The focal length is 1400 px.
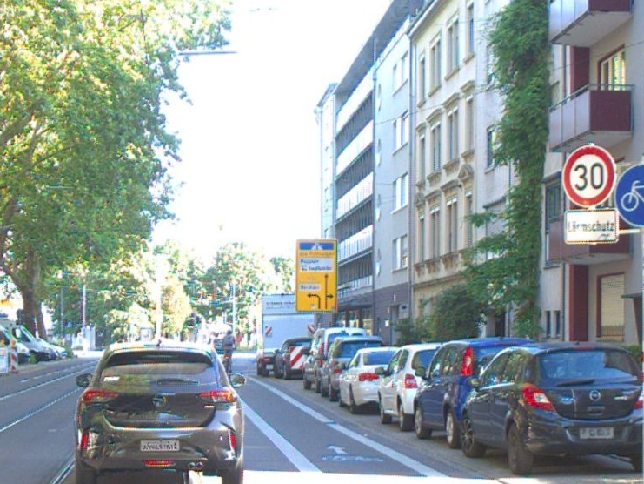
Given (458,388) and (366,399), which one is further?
(366,399)

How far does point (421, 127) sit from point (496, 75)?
64.2 ft

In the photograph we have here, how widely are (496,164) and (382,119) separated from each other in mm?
31921

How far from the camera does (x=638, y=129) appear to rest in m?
34.8

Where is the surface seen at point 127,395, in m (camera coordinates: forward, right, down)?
(13.07, -1.83, 1.38)

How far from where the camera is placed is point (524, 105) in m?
41.0

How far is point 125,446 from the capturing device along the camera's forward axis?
13.0 m

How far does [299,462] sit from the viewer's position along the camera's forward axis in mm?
17163

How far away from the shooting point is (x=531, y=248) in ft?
137

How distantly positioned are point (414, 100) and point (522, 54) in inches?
903

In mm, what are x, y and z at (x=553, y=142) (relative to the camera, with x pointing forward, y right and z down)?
(38255, 6138, -2511)

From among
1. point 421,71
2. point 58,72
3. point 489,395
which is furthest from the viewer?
point 421,71

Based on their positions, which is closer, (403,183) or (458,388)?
(458,388)

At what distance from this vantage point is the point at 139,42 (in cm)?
5683

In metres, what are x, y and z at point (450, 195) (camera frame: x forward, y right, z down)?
(55.86, 5.02, -1.71)

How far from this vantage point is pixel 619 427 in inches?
632

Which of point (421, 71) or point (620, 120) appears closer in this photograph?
point (620, 120)

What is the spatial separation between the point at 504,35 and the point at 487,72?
27.3 feet

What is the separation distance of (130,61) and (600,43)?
2363 cm

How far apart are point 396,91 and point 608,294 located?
34096 mm

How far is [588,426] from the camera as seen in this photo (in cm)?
1612

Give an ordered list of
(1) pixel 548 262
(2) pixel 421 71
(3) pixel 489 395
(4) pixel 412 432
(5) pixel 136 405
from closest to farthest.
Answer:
(5) pixel 136 405 → (3) pixel 489 395 → (4) pixel 412 432 → (1) pixel 548 262 → (2) pixel 421 71

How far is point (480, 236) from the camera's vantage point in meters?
50.4
